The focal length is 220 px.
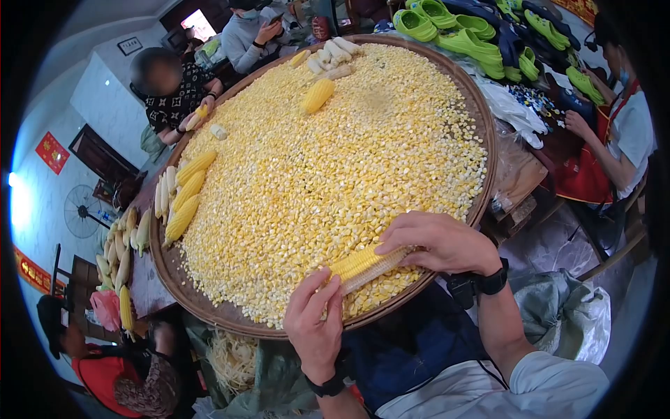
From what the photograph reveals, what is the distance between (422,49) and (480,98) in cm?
35.0

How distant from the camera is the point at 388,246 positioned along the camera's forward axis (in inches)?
11.28

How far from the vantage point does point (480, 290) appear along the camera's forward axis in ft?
0.799

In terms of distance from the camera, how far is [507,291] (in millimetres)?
224

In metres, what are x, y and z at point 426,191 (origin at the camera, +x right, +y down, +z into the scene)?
(0.173, -0.026, 0.390)

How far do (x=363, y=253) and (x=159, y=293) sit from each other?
2.542 ft

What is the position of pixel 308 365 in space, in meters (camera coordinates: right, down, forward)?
(-0.042, 0.234, 0.247)

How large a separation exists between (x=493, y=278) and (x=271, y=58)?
1.384m

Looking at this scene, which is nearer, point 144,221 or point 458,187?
point 458,187

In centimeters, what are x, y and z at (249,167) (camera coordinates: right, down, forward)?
(-25.2, -10.9, 58.1)

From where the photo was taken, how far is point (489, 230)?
1.554 feet

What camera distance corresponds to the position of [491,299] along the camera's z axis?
23.5cm

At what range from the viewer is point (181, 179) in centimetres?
61.0

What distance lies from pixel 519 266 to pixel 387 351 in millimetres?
786

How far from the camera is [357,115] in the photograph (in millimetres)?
564

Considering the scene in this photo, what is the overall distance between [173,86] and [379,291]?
1.348 metres

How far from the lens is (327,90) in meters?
0.613

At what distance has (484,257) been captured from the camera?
22.3 cm

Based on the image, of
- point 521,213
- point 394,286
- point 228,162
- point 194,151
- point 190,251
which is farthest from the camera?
point 194,151

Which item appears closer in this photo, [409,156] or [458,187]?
[458,187]

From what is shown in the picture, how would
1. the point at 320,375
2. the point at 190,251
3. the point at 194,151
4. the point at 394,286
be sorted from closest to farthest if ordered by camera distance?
the point at 320,375
the point at 394,286
the point at 190,251
the point at 194,151

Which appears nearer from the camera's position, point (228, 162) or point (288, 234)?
point (288, 234)

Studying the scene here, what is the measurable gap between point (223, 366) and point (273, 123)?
2.828 feet
